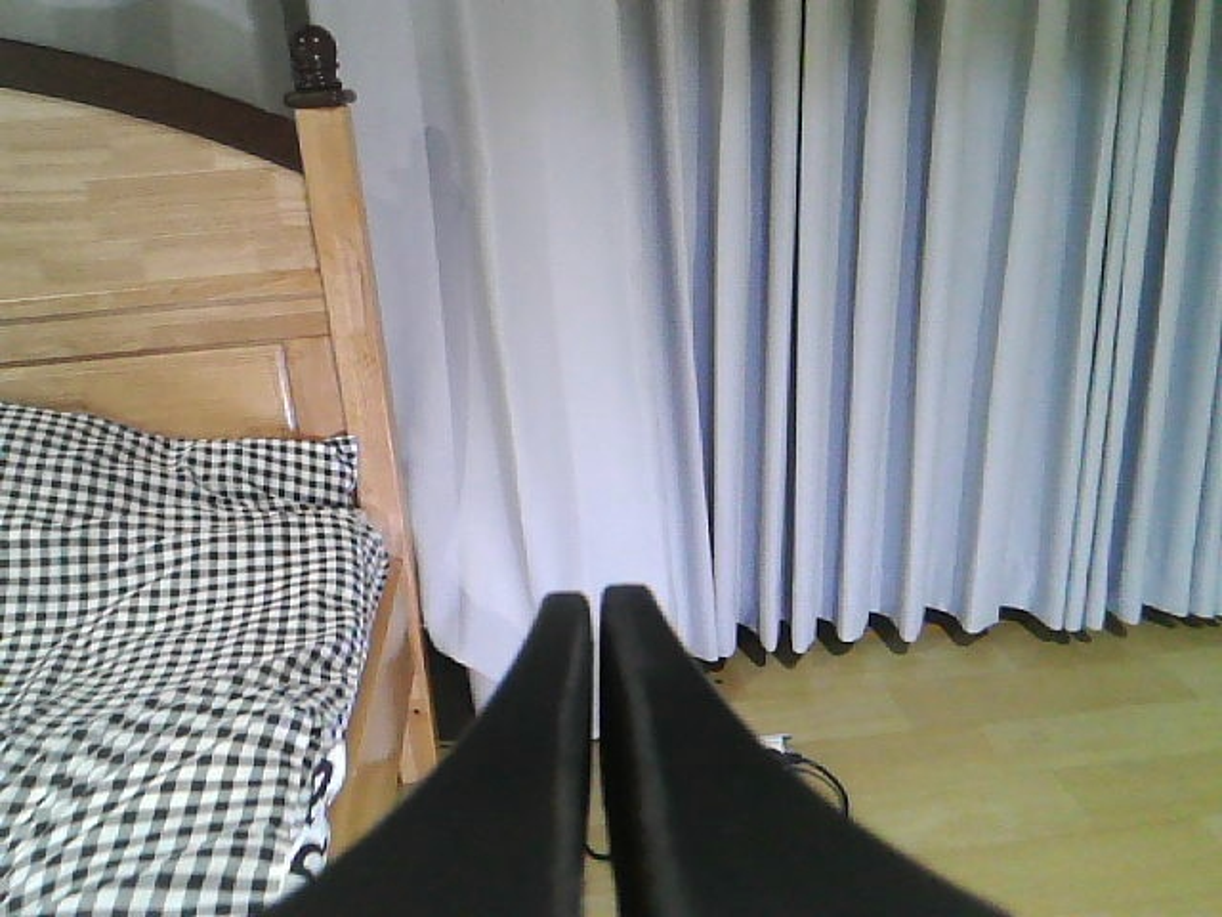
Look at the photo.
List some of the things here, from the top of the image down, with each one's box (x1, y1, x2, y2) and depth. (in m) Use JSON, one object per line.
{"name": "white curtain", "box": [311, 0, 1222, 680], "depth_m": 1.560}
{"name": "wooden bed", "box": [0, 27, 435, 852], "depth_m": 1.230}
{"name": "black white checkered blanket", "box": [0, 405, 386, 915], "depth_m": 1.003}

